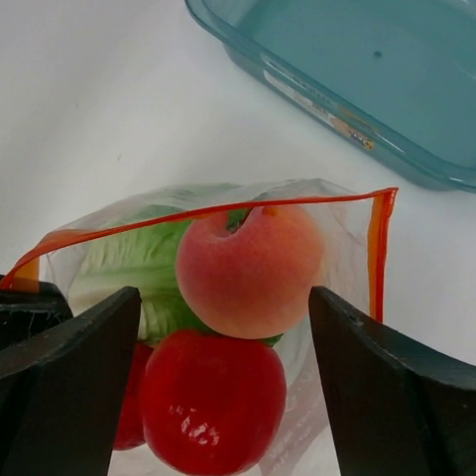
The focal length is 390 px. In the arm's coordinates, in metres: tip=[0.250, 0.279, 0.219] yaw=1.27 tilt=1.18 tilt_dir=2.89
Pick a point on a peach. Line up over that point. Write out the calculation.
Peach: at (247, 275)
Spot straight below the gripper: (230, 304)
Error right in the picture: about 0.008 m
Error up in the picture: about 0.012 m
Picture right, in the arm's axes = (cos(yaw), sin(yaw)) = (cos(1.27), sin(1.27)) = (0.296, 0.955)
Picture up, in the arm's axes = (-sin(yaw), cos(yaw)) = (-0.955, 0.296)
Move = error right * picture right + error up * picture up = 0.008 * (0.296, 0.955) + 0.012 * (-0.955, 0.296) = (-0.009, 0.011) m
Goal = tip + move = (0.250, 0.279) + (-0.009, 0.011) = (0.241, 0.290) m
Distance to move = sqrt((-0.009)^2 + 0.011^2) = 0.014 m
Lined up before moving (within 0.02 m)? 0.014 < 0.02, so yes
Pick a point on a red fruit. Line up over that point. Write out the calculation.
Red fruit: at (211, 397)
Spot straight below the gripper: (230, 304)
Error right in the picture: about -0.010 m
Error up in the picture: about -0.041 m
Picture right, in the arm's axes = (cos(yaw), sin(yaw)) = (cos(1.27), sin(1.27)) = (0.296, 0.955)
Picture up, in the arm's axes = (-sin(yaw), cos(yaw)) = (-0.955, 0.296)
Move = error right * picture right + error up * picture up = -0.010 * (0.296, 0.955) + (-0.041) * (-0.955, 0.296) = (0.036, -0.022) m
Goal = tip + move = (0.250, 0.279) + (0.036, -0.022) = (0.286, 0.257) m
Distance to move = sqrt(0.036^2 + (-0.022)^2) = 0.042 m
Lined up before moving (within 0.02 m)? 0.042 >= 0.02, so no
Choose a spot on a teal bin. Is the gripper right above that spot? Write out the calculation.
Teal bin: at (434, 84)
Spot straight below the gripper: (230, 304)
Error right in the picture: about 0.186 m
Error up in the picture: about 0.237 m
Picture right, in the arm's axes = (cos(yaw), sin(yaw)) = (cos(1.27), sin(1.27)) = (0.296, 0.955)
Picture up, in the arm's axes = (-sin(yaw), cos(yaw)) = (-0.955, 0.296)
Move = error right * picture right + error up * picture up = 0.186 * (0.296, 0.955) + 0.237 * (-0.955, 0.296) = (-0.171, 0.248) m
Goal = tip + move = (0.250, 0.279) + (-0.171, 0.248) = (0.079, 0.527) m
Distance to move = sqrt((-0.171)^2 + 0.248^2) = 0.301 m
Lined up (within 0.02 m)? 0.301 >= 0.02, so no
